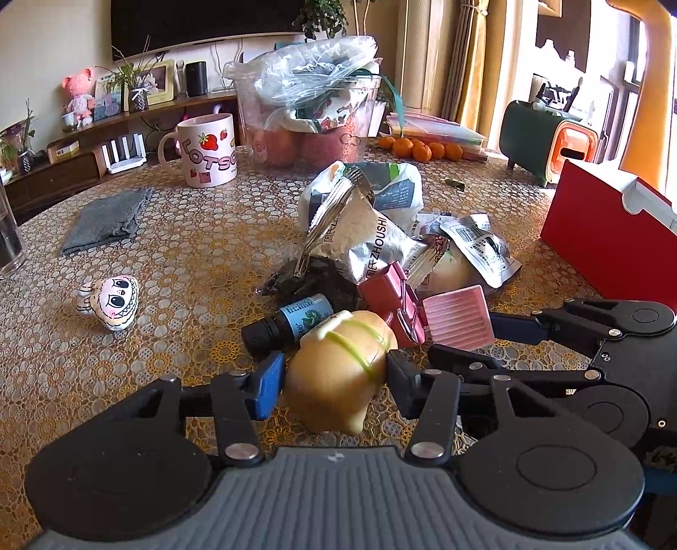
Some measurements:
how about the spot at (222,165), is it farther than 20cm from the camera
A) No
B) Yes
B
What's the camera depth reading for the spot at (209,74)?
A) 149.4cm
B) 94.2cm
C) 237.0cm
A
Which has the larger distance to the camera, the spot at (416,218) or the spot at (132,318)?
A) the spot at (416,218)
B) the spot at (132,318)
A
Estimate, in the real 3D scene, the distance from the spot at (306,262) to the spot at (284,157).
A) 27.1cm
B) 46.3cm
A
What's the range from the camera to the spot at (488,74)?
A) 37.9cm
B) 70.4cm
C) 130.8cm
C
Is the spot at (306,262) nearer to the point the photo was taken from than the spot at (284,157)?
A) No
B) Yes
B
